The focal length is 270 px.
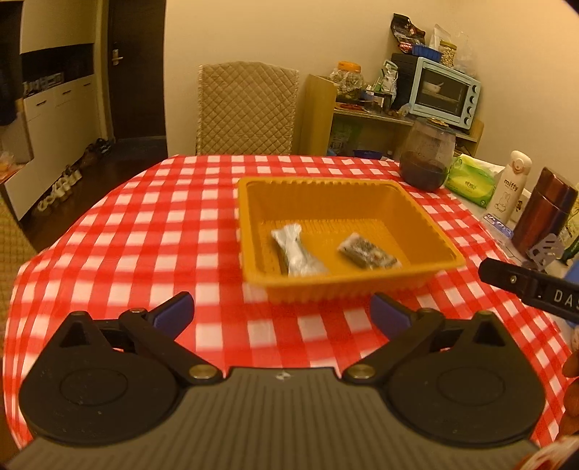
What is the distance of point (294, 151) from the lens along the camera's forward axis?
1.435 metres

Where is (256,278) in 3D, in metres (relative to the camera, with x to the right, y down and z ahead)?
(-0.023, 0.045, 0.239)

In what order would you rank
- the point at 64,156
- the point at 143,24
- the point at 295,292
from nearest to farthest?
the point at 295,292 < the point at 64,156 < the point at 143,24

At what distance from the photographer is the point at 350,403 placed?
0.159 ft

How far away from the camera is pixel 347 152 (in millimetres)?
1426

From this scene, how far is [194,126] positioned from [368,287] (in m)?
1.291

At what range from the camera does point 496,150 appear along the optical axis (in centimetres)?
101.3

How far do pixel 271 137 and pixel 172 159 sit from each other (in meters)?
0.668

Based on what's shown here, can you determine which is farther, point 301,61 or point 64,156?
point 64,156

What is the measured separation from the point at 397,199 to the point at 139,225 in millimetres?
420

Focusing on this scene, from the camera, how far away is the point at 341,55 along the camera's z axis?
1.163 m

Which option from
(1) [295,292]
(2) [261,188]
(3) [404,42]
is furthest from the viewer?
(3) [404,42]

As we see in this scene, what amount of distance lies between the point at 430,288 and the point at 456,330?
29.9 centimetres

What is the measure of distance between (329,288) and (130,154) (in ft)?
9.138

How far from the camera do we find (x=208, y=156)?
59.7cm

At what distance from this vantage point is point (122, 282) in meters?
0.289

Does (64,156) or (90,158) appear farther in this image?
(90,158)

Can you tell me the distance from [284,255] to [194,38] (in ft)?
4.075

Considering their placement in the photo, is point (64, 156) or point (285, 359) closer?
point (285, 359)

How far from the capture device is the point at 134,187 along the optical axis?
466mm

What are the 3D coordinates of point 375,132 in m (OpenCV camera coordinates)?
(0.544, -0.557, 1.436)

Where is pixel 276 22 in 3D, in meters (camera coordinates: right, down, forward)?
(-0.029, -1.001, 1.033)

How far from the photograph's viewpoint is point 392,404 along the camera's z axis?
1.81 inches
